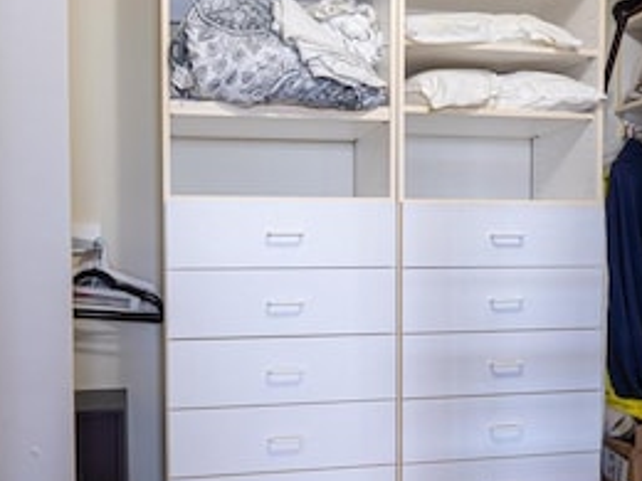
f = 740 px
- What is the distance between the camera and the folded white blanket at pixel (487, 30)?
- 1.98 m.
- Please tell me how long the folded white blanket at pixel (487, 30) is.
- 0.46 m.
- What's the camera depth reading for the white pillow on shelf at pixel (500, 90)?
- 2.00 m.
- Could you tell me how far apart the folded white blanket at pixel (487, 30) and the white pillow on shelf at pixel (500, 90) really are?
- 0.16 m.
